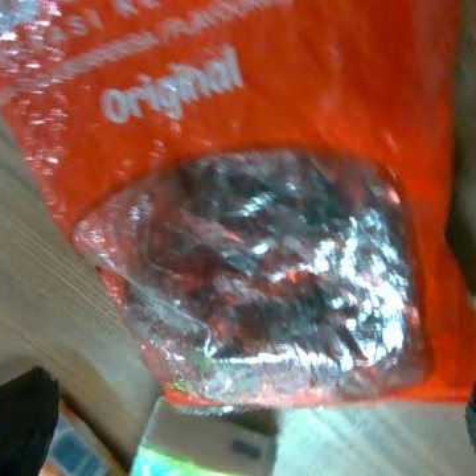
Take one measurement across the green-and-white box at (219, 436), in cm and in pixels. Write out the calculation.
Actual span ≈ 5.6 cm
Opposite edges: (142, 436), (277, 436)
Apparent span = 277 - 142 = 135 px
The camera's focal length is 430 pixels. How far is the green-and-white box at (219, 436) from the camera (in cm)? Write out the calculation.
Depth = focal length * actual span / apparent span = 430 * 5.6 / 135 = 17.8 cm
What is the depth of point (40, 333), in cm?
17.8
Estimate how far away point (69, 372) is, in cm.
18.6
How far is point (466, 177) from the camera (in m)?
0.114
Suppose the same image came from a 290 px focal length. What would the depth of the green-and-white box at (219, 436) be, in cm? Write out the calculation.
Depth = focal length * actual span / apparent span = 290 * 5.6 / 135 = 12.0 cm
